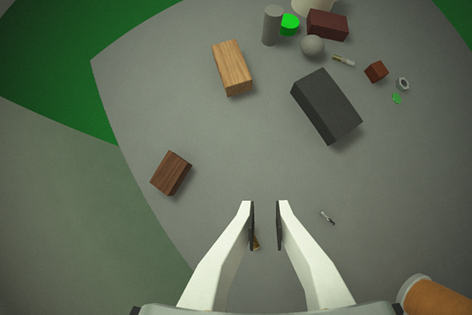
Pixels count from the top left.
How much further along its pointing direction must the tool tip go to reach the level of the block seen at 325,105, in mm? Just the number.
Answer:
191
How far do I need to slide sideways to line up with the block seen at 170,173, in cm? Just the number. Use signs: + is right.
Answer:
-12.9
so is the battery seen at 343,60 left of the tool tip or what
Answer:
Nope.
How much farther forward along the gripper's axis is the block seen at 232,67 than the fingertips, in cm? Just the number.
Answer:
20.9
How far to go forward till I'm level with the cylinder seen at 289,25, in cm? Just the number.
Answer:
27.4
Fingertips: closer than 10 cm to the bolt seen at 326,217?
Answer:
Nope.
